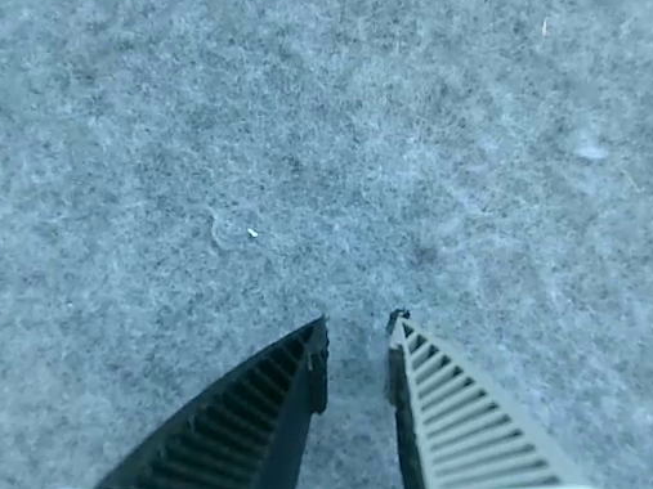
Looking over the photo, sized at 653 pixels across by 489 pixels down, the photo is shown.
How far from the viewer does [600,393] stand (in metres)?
0.124

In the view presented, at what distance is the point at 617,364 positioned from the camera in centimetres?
12.4

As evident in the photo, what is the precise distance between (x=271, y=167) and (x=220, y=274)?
0.095ft

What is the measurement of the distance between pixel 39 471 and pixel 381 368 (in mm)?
88

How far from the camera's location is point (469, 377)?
0.333 feet

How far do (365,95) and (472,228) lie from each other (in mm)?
41

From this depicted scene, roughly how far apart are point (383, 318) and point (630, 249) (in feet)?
0.186

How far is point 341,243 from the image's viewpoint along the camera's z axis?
0.138 meters

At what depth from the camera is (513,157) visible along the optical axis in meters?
0.133

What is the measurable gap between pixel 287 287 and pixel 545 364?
0.200ft

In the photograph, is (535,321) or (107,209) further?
(107,209)

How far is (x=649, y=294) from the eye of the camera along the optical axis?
12.5 centimetres

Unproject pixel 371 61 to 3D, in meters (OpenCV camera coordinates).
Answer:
(0.011, -0.045, 0.142)

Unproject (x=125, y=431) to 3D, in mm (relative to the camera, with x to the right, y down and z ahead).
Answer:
(-49, 45, 143)

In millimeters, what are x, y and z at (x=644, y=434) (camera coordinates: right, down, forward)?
(68, 41, 122)

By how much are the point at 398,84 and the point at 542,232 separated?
49 mm

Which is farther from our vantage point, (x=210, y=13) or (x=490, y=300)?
(x=210, y=13)

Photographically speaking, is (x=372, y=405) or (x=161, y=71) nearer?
(x=372, y=405)

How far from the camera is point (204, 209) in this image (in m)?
0.146

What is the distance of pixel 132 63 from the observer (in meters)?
0.154

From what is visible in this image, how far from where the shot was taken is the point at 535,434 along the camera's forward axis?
0.284ft
